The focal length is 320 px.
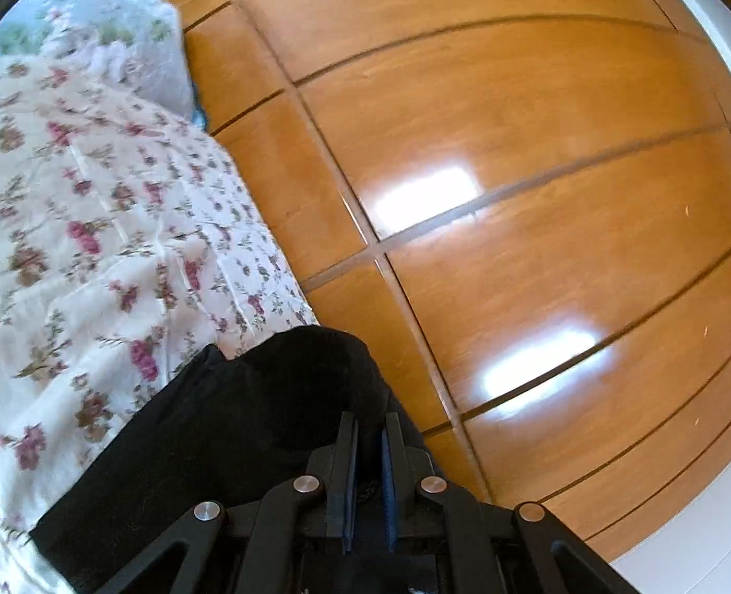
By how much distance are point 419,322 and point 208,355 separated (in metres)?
0.434

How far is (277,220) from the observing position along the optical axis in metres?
0.578

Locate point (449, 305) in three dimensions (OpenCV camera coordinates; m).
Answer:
(0.157, 0.014, 0.589)

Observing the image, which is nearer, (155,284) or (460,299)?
(155,284)

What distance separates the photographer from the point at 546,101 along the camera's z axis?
1.659 ft

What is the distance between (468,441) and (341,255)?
1.571 ft

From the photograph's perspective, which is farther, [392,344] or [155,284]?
[392,344]

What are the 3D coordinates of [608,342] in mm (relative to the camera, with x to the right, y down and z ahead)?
(555, 86, 577)

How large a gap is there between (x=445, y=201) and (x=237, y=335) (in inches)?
16.99

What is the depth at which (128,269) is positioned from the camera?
0.571 ft

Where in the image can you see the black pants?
(209, 440)

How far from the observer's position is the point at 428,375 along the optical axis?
2.009ft

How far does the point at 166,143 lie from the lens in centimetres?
29.5

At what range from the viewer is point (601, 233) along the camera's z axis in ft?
1.777

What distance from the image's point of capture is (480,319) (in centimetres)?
58.9

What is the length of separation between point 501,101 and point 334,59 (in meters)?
0.339

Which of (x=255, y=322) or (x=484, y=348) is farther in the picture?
(x=484, y=348)

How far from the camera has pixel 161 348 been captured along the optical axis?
0.178m
